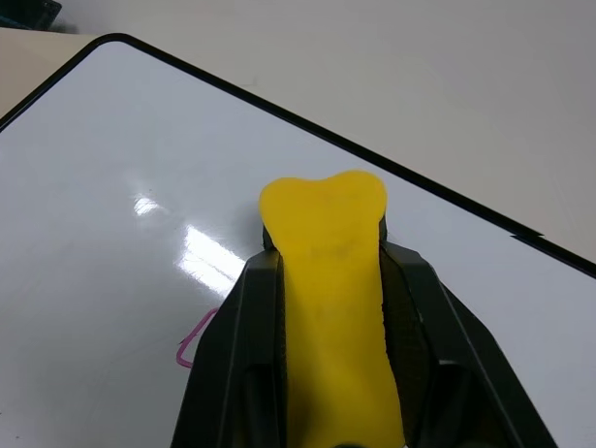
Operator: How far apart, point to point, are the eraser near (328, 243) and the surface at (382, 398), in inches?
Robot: About 1.4 inches.
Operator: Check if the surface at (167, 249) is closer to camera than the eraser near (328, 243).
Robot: No.
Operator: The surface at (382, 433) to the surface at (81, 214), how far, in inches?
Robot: About 4.3 inches.
